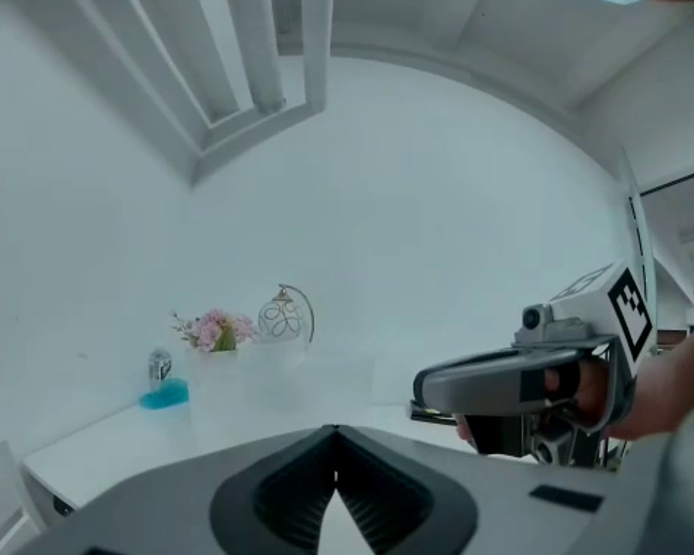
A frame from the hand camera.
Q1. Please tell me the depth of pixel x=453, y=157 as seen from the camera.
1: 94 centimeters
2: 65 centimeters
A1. 1: 94 centimeters

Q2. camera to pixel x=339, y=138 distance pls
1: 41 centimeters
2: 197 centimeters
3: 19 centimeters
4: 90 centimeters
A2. 4: 90 centimeters

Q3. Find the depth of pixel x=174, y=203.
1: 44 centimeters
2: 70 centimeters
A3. 2: 70 centimeters

